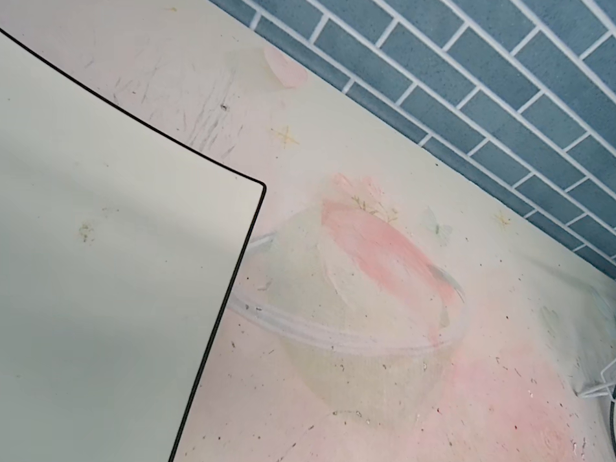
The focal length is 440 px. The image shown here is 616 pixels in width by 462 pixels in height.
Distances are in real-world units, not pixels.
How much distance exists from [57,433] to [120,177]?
154mm

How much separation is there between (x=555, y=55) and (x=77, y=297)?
50.8 centimetres

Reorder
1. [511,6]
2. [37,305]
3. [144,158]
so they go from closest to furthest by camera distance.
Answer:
[37,305]
[144,158]
[511,6]

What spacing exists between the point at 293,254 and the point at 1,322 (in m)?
0.191

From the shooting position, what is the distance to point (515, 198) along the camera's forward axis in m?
0.628

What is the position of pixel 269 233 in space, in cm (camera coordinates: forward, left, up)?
(35.7, 3.0, -0.4)

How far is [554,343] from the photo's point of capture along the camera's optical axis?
49.4cm

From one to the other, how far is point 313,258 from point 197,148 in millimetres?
124

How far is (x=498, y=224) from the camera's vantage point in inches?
22.04

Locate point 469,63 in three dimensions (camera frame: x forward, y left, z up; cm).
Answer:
(49.7, -18.7, 17.7)

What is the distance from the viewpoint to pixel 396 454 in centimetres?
31.3

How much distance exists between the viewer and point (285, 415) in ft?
0.941

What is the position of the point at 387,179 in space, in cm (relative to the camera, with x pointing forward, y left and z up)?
(47.6, -8.9, 5.0)

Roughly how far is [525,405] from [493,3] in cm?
38.6

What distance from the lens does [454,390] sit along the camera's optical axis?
37.5cm

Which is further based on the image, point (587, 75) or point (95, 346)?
point (587, 75)

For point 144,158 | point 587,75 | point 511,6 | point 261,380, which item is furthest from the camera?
point 587,75

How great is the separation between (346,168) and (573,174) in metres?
0.358

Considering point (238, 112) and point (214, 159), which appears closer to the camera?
point (214, 159)

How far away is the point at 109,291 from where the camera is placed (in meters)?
0.272

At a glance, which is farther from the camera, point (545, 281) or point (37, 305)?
point (545, 281)

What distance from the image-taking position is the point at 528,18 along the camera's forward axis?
45.3 centimetres

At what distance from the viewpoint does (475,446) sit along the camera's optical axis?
0.354m
